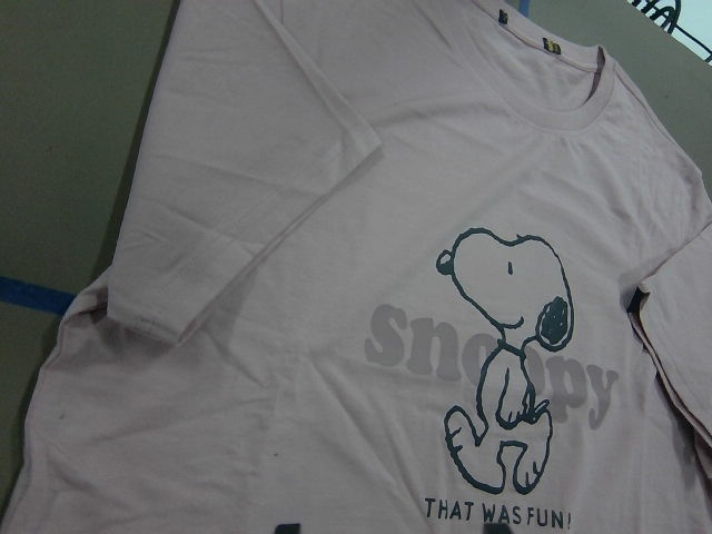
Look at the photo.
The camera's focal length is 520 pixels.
Input: Between the point at (702, 95) and the point at (393, 96), which is at greater depth?
Output: The point at (702, 95).
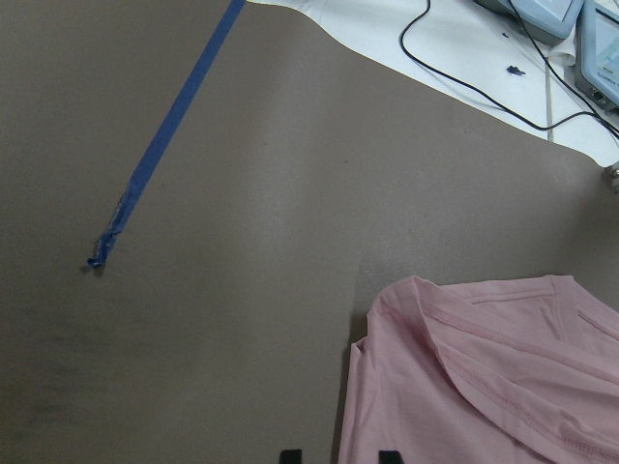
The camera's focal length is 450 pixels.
Input: Between the point at (384, 419) and the point at (367, 148), which is at greater depth?
Output: The point at (367, 148).
